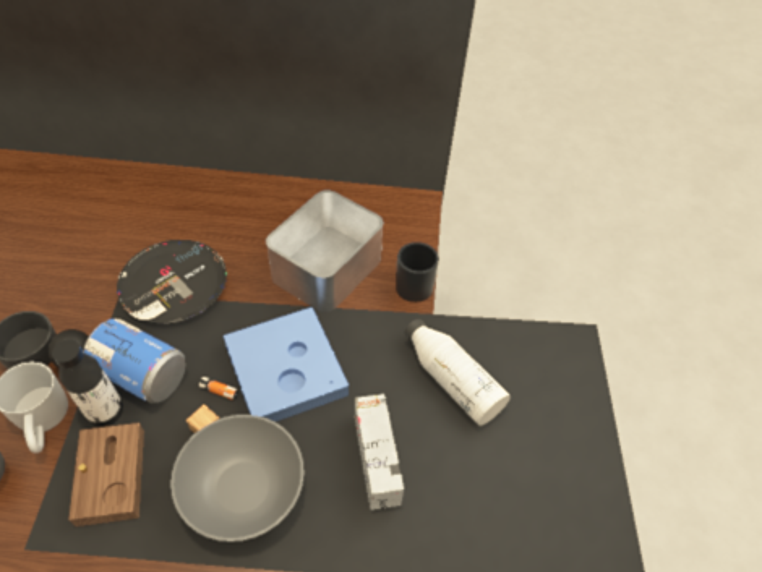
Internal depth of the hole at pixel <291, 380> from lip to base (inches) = 0.5
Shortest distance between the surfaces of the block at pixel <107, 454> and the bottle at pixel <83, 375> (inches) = 0.5
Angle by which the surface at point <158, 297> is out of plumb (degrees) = 90
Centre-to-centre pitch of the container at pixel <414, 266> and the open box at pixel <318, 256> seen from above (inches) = 5.4
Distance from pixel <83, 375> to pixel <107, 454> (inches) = 4.5
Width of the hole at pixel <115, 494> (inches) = 1.1
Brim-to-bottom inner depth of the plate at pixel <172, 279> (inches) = 0.4
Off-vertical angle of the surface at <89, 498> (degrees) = 90
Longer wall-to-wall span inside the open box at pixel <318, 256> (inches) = 5.4
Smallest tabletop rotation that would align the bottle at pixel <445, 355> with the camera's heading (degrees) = 41
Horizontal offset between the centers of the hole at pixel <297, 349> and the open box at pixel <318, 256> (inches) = 6.7
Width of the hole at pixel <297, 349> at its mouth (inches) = 1.0
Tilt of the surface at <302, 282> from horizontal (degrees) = 90
